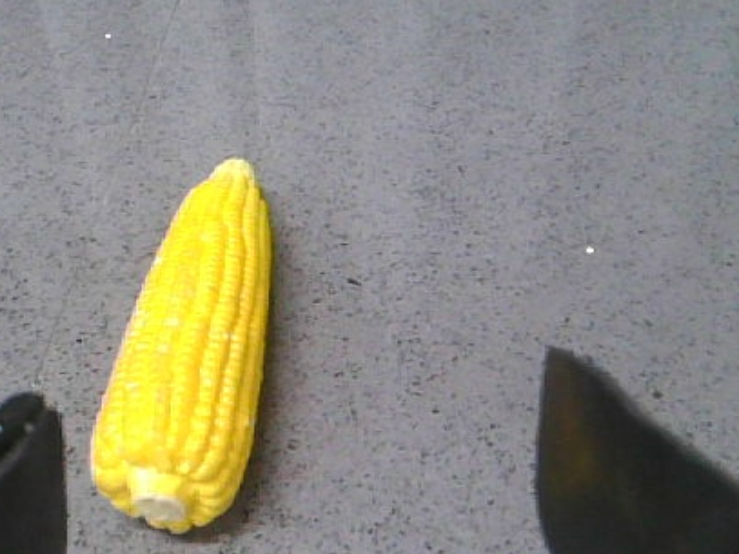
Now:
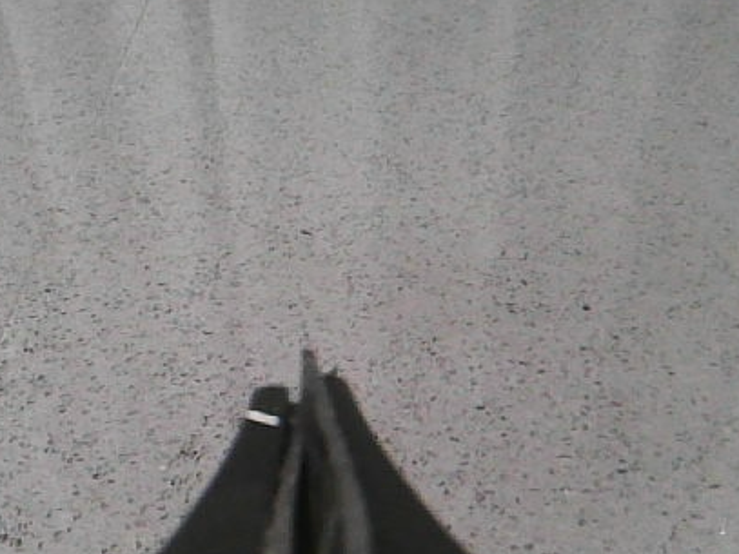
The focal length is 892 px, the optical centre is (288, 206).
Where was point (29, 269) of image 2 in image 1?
[60, 313]
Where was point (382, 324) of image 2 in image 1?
[435, 403]
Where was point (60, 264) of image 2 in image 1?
[92, 308]
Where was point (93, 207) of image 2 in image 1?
[127, 238]
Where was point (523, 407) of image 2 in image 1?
hidden
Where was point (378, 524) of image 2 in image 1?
on the gripper
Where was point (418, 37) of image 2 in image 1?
[474, 38]
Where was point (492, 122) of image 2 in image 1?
[555, 151]
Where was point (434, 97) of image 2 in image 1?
[492, 115]
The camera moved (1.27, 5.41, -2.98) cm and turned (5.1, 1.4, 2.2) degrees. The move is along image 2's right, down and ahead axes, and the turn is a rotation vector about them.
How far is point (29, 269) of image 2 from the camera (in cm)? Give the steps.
Match in image 1: (60, 313)
Lens distortion: small
Corrected for the turn = (60, 313) rotated by (-5.1, -1.4, -2.2) degrees = (39, 405)
Disparity in y = 405 - 269 = 136 px
Pixels from centre = 405 - 206 = 199 px
Depth = (focal length · move down - pixels from centre · move ahead) / disparity = (892 · 5.41 - 199 · (-2.98)) / 136 = (4825.72 - (-593.02)) / 136 = 5418.74 / 136 = 39.8 cm
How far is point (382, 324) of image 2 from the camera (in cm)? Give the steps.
Match in image 1: (435, 403)
Lens distortion: small
Corrected for the turn = (435, 403) rotated by (-5.1, -1.4, -2.2) degrees = (425, 482)
Disparity in y = 482 - 324 = 158 px
Pixels from centre = 482 - 206 = 276 px
Depth = (focal length · move down - pixels from centre · move ahead) / disparity = (892 · 5.41 - 276 · (-2.98)) / 158 = (4825.72 - (-822.48)) / 158 = 5648.2 / 158 = 35.7 cm
